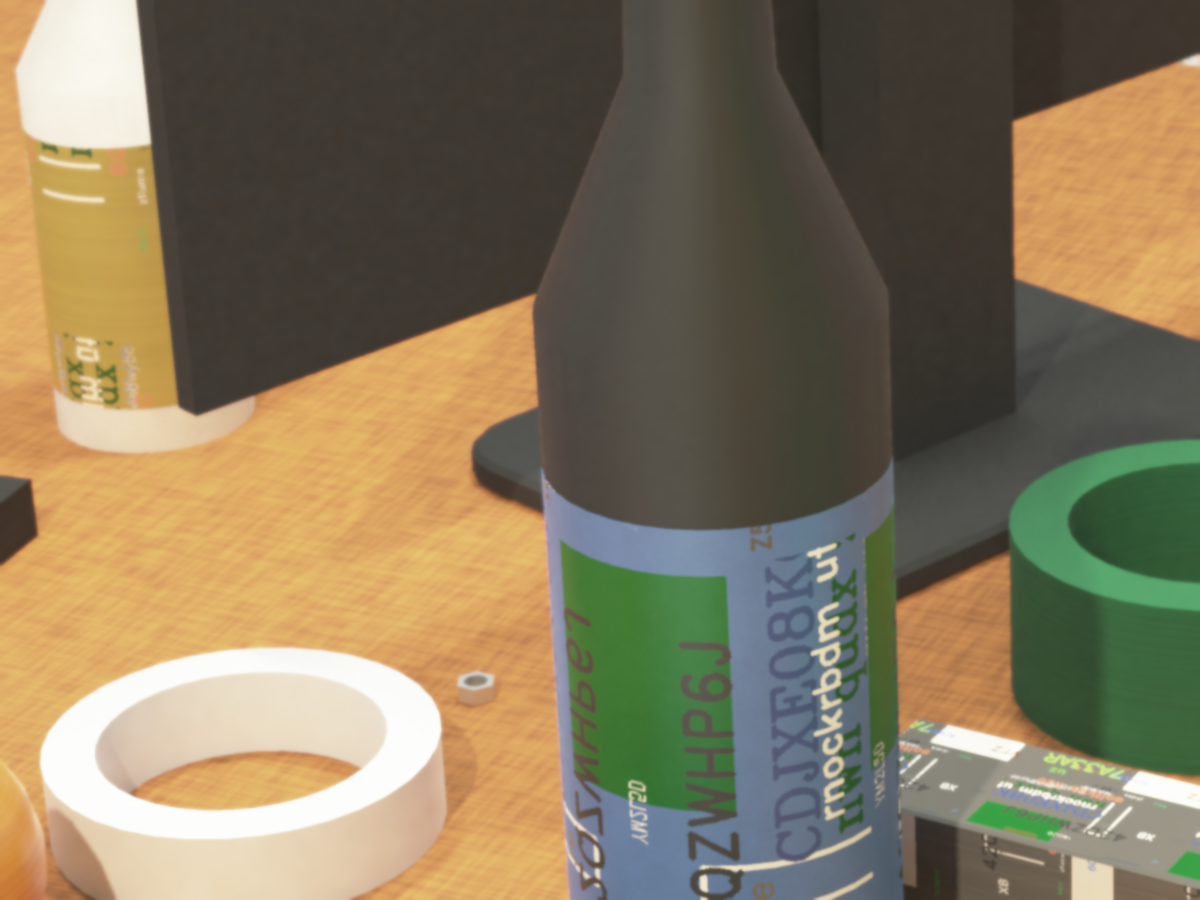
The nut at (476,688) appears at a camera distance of 106.7 centimeters.
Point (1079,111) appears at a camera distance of 148.9 centimeters.
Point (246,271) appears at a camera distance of 102.8 centimeters.
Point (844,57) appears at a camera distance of 113.5 centimeters.
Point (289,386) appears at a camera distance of 128.2 centimeters.
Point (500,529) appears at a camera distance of 117.2 centimeters.
